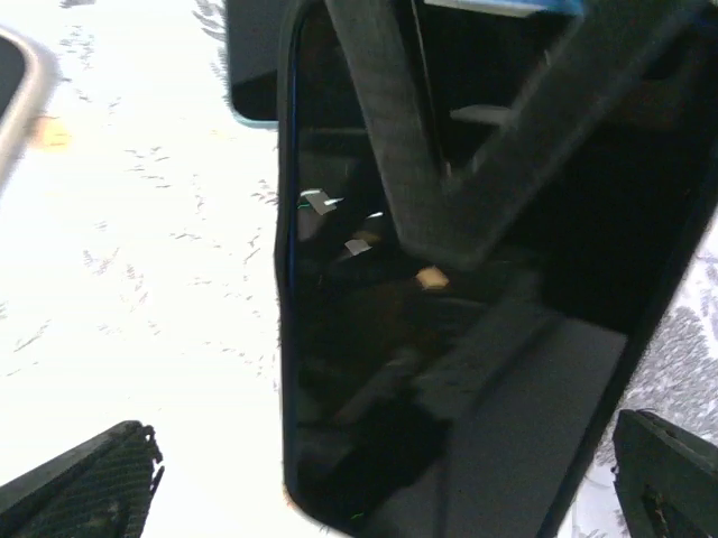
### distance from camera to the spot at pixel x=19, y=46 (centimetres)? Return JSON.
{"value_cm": 21.6}

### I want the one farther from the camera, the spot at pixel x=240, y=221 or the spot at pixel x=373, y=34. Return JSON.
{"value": "spot at pixel x=240, y=221"}

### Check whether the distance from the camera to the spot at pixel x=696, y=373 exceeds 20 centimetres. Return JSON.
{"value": true}

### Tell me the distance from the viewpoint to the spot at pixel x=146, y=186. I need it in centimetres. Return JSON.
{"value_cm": 22.7}

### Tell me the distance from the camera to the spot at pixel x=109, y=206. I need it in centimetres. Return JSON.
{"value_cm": 22.4}

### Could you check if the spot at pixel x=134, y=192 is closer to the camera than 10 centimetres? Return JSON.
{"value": false}

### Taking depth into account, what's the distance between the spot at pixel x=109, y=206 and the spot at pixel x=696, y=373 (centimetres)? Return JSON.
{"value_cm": 33.6}

